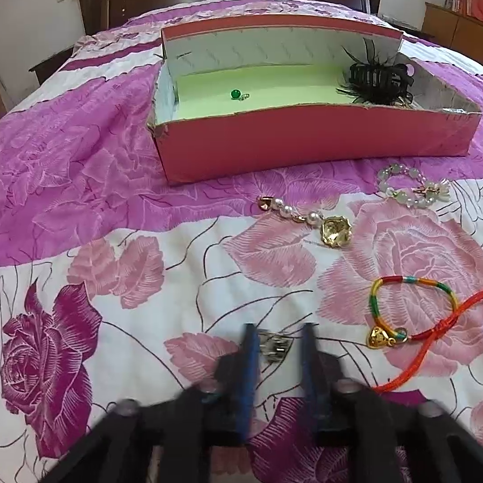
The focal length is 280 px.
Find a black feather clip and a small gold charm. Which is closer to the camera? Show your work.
Black feather clip: pixel (375, 82), depth ≈ 23.5 cm
Small gold charm: pixel (335, 230), depth ≈ 15.0 cm
Comparison: 15.0 < 23.5
Closer to the camera: small gold charm
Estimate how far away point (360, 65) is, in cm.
24.6
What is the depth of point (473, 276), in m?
0.138
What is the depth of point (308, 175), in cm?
17.4
